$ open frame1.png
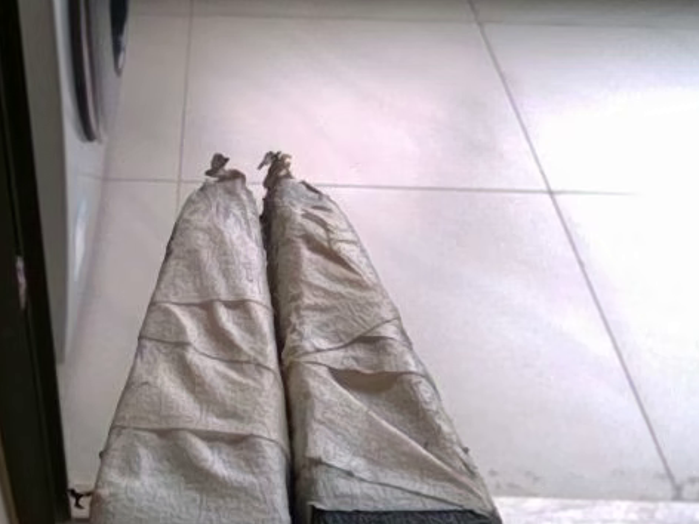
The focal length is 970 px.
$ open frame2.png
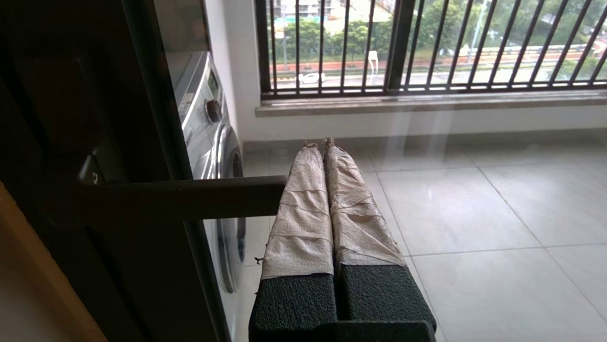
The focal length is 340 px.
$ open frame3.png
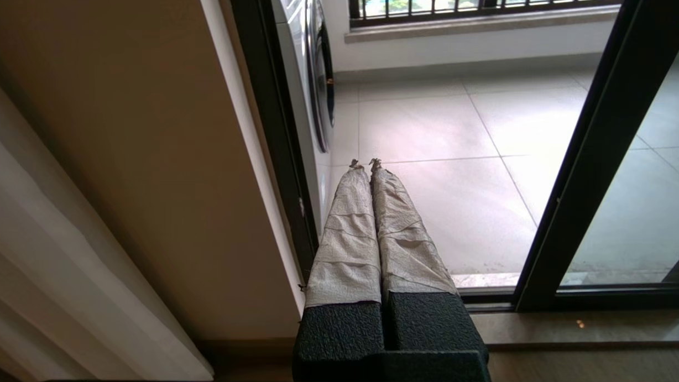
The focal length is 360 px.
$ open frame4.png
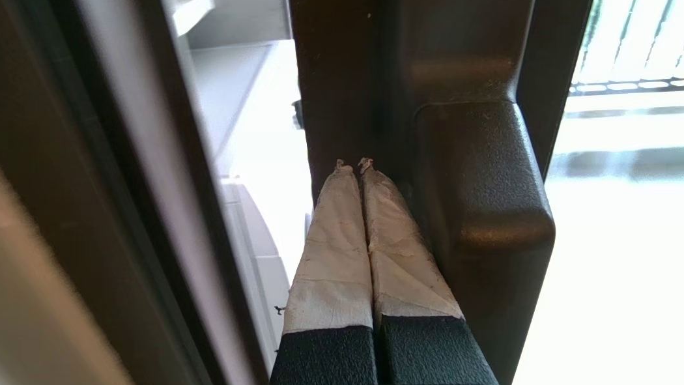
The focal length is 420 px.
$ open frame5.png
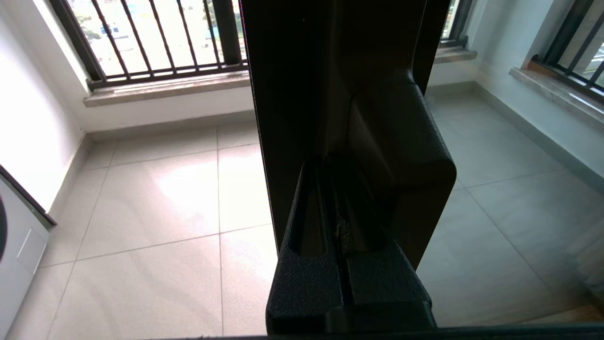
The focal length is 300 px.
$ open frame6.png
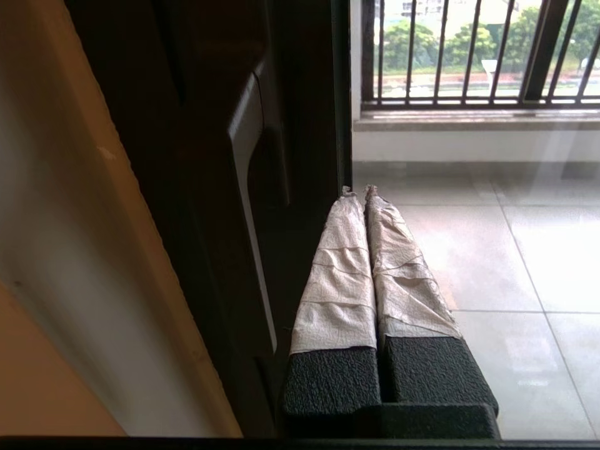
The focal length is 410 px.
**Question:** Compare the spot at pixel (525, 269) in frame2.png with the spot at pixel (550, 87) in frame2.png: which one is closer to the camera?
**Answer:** The spot at pixel (525, 269) in frame2.png.

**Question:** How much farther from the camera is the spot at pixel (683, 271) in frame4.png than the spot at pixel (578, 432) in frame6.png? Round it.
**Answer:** 0.4 metres.

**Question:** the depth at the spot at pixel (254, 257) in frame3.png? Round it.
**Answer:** 0.6 metres.

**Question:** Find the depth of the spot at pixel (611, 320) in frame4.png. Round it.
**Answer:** 1.3 metres.

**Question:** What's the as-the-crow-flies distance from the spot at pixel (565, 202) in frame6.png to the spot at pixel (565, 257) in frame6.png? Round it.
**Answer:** 0.3 metres.

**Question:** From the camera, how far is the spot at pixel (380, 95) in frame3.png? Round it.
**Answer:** 2.0 metres.

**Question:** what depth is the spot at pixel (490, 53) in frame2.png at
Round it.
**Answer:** 2.1 metres.

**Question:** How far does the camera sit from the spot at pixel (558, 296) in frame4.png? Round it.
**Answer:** 1.4 metres.

